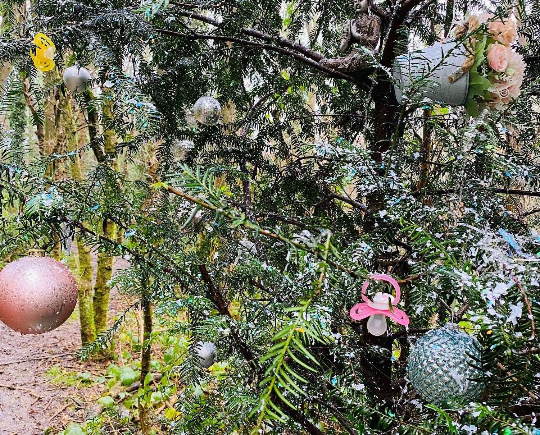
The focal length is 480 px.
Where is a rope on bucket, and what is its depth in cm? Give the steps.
Position in the image: (468, 46)
Edge pixels: (455, 81), (472, 15)
Span in pixels = √((472 − 455)² + (81 − 15)²) = 68 px
Actual span ≈ 8.3 cm
Distance = focal length × actual span / span in pixels = 480 × 8.3 / 68 = 58.6 cm
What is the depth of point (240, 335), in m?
0.571
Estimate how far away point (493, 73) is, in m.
0.592
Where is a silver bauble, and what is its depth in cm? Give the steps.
Position in the image: (445, 365)
Edge pixels: (440, 328), (450, 400)
Span in pixels = √((450 − 440)² + (400 − 328)²) = 73 px
Actual span ≈ 6.9 cm
Distance = focal length × actual span / span in pixels = 480 × 6.9 / 73 = 45.4 cm
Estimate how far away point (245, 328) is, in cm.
57.2
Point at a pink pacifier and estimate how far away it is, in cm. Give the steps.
Position in the image: (379, 307)
Edge pixels: (371, 333), (390, 276)
Span in pixels = √((390 − 371)² + (333 − 276)²) = 60 px
Actual span ≈ 5.7 cm
Distance = focal length × actual span / span in pixels = 480 × 5.7 / 60 = 45.6 cm
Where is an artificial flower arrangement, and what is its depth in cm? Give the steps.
Position in the image: (492, 63)
Edge pixels: (490, 13), (493, 108)
Span in pixels = √((493 − 490)² + (108 − 13)²) = 95 px
Actual span ≈ 11.6 cm
Distance = focal length × actual span / span in pixels = 480 × 11.6 / 95 = 58.6 cm
